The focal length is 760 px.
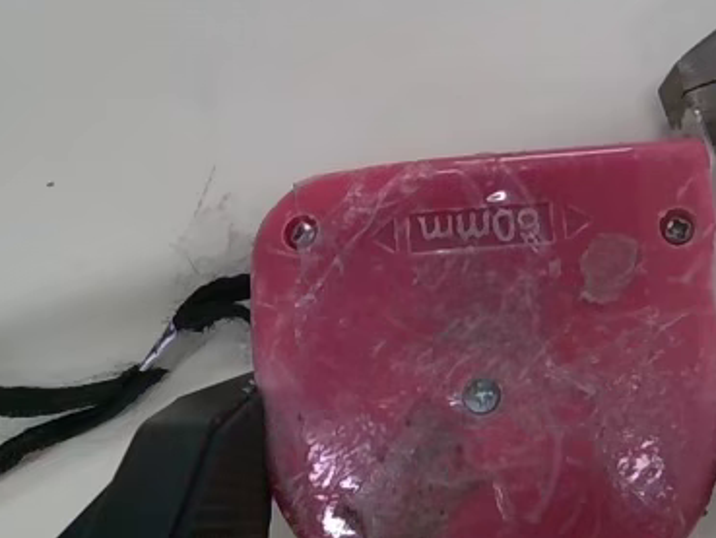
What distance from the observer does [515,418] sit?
8.5cm

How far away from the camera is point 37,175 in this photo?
4.68 inches

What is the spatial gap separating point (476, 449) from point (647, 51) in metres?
0.064

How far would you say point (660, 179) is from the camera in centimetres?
8.9

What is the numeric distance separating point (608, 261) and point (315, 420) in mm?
39

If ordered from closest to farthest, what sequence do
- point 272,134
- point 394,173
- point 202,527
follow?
point 202,527 < point 394,173 < point 272,134

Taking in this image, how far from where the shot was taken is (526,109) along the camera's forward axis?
0.111 meters

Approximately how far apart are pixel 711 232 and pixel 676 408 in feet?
0.071

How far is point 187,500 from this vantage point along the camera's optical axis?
71 millimetres

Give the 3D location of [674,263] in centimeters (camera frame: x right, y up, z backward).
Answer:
(3.7, 0.1, -8.7)

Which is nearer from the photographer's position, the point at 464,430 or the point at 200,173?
the point at 464,430

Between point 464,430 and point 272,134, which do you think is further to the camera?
point 272,134

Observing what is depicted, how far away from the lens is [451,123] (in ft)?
0.368

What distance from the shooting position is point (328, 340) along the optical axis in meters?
0.092

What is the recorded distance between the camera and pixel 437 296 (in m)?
0.091

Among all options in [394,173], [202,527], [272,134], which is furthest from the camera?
[272,134]

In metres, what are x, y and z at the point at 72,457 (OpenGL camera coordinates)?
(-0.040, -0.027, -0.109)

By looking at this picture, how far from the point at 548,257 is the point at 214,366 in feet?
0.163

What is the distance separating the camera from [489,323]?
8.9 cm

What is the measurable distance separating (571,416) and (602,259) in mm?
19

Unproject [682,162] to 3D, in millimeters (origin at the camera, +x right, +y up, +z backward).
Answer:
(39, 13, -89)

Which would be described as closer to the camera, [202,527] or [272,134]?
[202,527]
